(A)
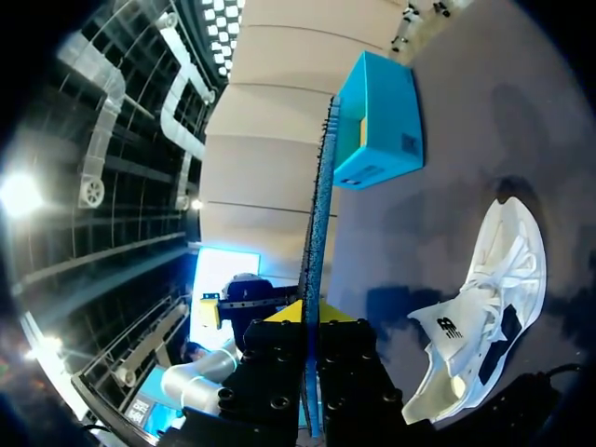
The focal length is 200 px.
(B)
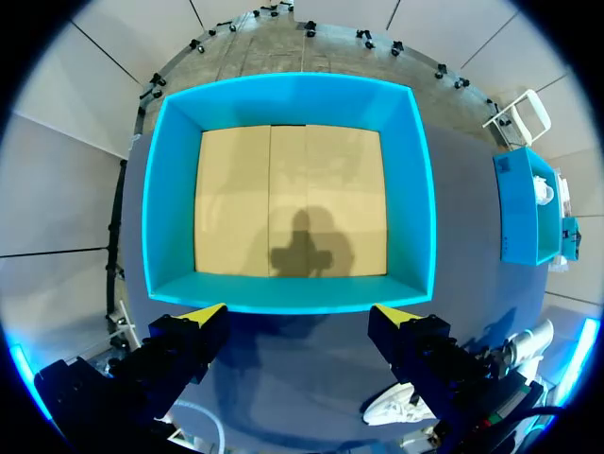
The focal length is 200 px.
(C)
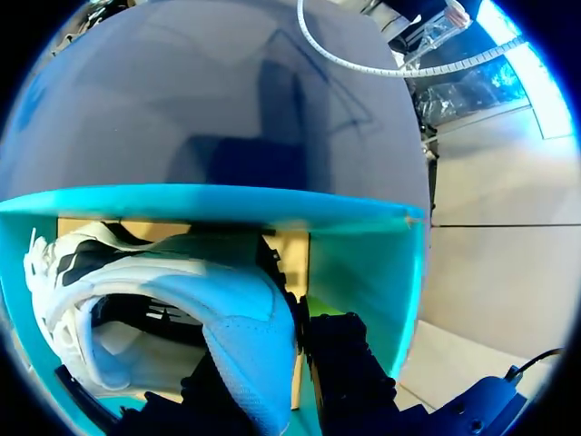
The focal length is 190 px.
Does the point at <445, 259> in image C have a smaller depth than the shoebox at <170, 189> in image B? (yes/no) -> No.
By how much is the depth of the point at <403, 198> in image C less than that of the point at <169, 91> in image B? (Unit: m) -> 0.80 m.
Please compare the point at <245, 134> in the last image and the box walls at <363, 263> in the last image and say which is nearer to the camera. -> The box walls at <363, 263> in the last image.
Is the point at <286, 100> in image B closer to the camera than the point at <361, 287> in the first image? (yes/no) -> Yes.
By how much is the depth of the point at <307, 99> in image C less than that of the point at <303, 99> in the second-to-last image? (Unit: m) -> 0.04 m.
